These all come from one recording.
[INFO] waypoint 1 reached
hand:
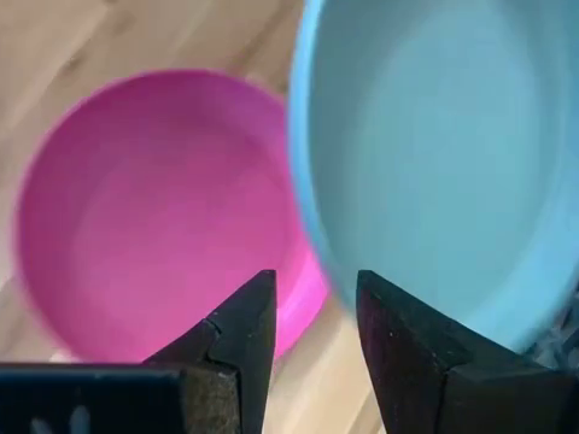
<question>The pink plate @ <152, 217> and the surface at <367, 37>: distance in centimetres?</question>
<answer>17.0 centimetres</answer>
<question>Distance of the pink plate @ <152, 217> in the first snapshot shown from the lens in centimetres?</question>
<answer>24.6 centimetres</answer>
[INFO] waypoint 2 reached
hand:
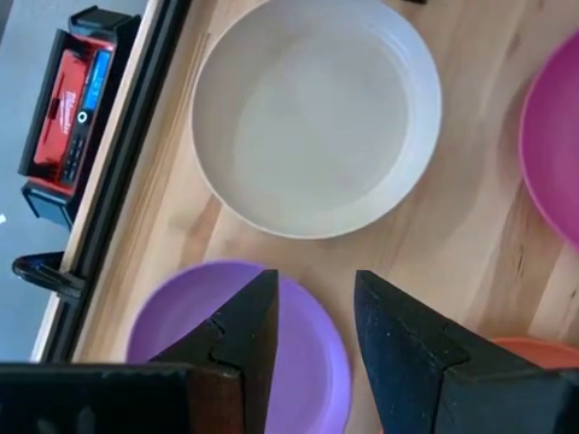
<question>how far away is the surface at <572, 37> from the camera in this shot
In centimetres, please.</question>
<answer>27.3 centimetres</answer>
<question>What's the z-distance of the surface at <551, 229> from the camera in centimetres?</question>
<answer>29.5 centimetres</answer>
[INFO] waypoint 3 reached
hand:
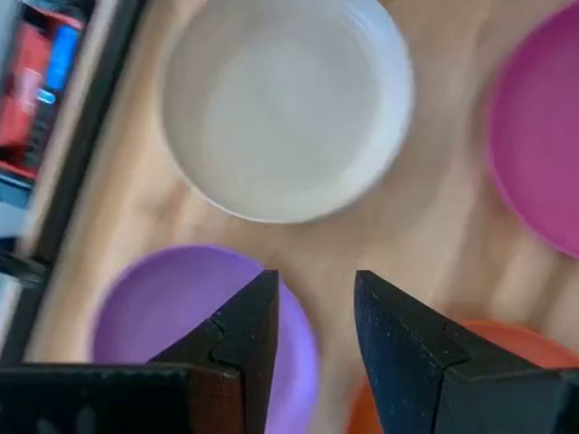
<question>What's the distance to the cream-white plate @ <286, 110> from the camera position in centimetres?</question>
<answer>32.7 centimetres</answer>
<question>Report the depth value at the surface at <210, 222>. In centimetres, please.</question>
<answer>34.0 centimetres</answer>
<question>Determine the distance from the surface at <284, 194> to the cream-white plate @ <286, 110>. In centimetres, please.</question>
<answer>7.1 centimetres</answer>
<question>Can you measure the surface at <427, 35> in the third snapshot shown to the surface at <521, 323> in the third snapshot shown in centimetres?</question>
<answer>23.9 centimetres</answer>
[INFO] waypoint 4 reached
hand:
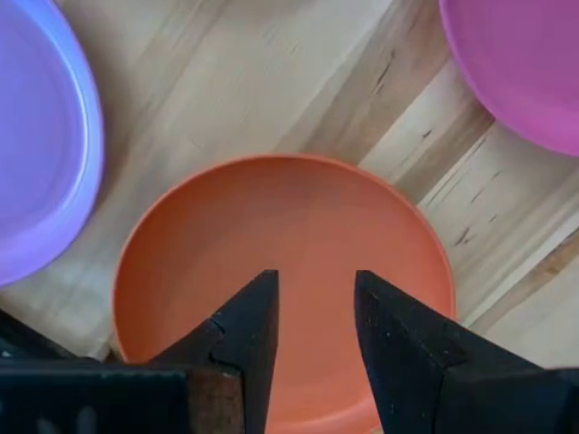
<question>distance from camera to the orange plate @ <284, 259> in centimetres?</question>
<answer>24.5 centimetres</answer>
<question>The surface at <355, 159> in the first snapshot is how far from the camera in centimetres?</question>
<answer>14.5 centimetres</answer>
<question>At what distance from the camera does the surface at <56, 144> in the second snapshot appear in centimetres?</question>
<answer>91.8 centimetres</answer>
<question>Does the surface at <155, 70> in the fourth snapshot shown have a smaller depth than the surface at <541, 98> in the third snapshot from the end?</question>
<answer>yes</answer>
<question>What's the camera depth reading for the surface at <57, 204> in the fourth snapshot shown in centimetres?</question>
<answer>22.7 centimetres</answer>
